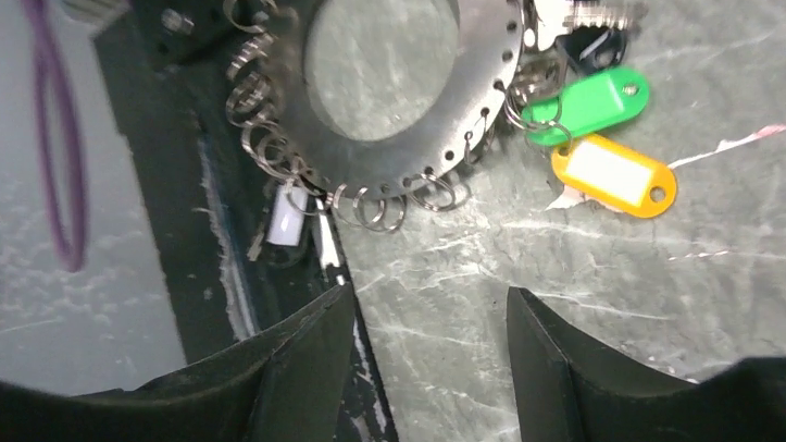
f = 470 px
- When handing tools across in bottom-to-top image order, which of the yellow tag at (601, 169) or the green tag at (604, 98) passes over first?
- the yellow tag
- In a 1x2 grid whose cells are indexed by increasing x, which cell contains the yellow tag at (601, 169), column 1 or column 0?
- column 1
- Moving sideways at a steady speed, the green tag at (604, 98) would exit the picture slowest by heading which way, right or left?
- left
